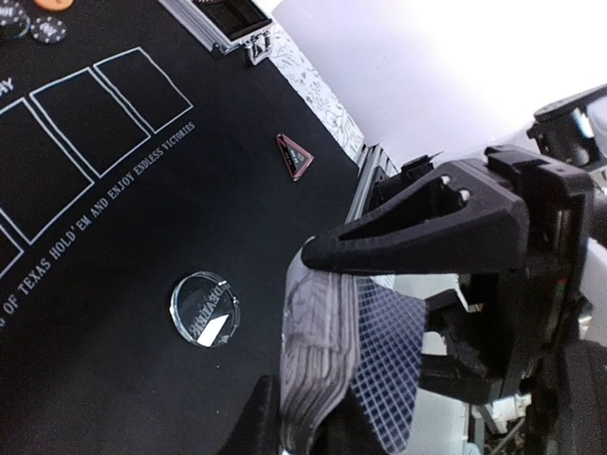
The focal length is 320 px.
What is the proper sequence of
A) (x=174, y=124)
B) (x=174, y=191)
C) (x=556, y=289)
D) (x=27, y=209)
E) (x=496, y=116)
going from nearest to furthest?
(x=556, y=289)
(x=27, y=209)
(x=174, y=191)
(x=174, y=124)
(x=496, y=116)

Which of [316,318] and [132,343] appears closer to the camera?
[316,318]

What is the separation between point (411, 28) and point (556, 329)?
705 mm

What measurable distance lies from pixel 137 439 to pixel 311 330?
0.170 m

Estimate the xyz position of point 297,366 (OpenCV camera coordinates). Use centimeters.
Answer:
(-0.1, 3.7, 7.9)

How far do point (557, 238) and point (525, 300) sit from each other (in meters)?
0.023

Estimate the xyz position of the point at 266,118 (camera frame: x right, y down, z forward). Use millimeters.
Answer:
(-46, -142, 423)

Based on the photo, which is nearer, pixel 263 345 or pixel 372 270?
pixel 372 270

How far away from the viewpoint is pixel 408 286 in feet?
1.799

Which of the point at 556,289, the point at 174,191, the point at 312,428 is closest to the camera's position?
the point at 312,428

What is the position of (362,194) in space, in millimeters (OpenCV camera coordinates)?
(109, -51, 561)

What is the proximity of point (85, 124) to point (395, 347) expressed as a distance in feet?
0.872

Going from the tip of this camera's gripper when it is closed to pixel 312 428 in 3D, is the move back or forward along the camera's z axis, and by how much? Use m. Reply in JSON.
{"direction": "back", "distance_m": 0.030}

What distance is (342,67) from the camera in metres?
0.693

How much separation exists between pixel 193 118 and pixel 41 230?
0.649 feet

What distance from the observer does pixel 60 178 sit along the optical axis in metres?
0.186

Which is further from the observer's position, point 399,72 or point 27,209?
point 399,72

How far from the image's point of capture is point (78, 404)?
0.141 metres

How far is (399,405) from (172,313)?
17.7 cm

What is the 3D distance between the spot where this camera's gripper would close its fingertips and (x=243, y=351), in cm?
17.8

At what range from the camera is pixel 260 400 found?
71mm

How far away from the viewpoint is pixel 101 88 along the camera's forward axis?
234 millimetres

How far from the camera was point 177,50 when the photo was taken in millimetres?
332

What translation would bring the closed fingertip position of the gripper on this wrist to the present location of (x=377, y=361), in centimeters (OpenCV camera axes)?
(2.7, -0.2, 1.4)

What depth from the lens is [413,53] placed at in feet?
2.054

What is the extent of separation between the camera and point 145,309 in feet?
0.675

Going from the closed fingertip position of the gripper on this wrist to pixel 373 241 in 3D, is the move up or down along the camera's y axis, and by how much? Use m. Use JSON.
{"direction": "up", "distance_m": 0.046}
